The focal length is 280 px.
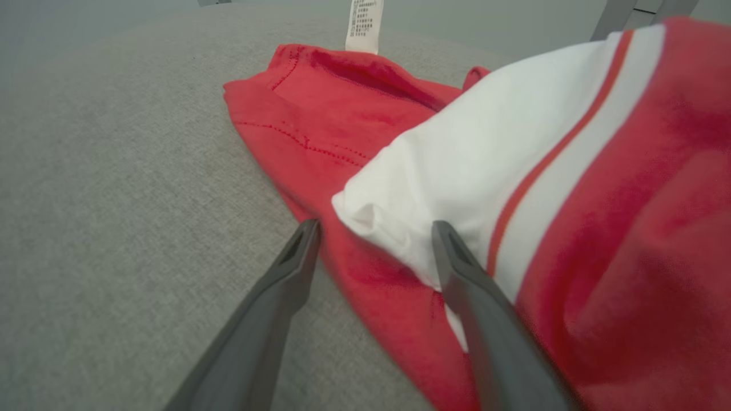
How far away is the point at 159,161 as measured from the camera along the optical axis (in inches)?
5.85

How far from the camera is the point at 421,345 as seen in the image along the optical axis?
0.270 feet

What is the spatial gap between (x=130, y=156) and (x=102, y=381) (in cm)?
11.8

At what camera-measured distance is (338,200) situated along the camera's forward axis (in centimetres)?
11.0

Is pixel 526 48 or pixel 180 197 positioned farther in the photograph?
pixel 526 48

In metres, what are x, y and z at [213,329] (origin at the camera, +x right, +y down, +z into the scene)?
(-0.050, 0.042, 0.092)

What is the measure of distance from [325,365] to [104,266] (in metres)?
0.10

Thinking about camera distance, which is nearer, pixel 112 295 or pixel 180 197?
pixel 112 295

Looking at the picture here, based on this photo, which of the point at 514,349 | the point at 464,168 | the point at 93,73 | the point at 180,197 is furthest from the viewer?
the point at 93,73

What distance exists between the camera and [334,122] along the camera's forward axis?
0.503 feet

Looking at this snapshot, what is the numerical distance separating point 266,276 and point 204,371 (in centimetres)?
2.8

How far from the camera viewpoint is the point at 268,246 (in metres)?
0.11

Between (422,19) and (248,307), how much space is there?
2.056 ft

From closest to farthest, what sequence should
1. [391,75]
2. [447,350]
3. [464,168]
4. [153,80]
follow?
1. [447,350]
2. [464,168]
3. [391,75]
4. [153,80]

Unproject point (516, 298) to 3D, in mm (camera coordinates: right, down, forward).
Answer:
(41, 25, 74)

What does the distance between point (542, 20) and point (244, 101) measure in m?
0.51

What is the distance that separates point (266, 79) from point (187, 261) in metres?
0.13

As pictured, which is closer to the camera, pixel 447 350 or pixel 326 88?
pixel 447 350

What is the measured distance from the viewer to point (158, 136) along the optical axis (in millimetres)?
164

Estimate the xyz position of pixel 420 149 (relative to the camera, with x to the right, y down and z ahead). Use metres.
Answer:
(0.023, -0.022, 0.114)

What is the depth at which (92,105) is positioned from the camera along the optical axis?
0.20 m

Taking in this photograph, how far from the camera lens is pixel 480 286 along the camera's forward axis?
0.248 feet

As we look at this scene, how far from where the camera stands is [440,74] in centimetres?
19.9
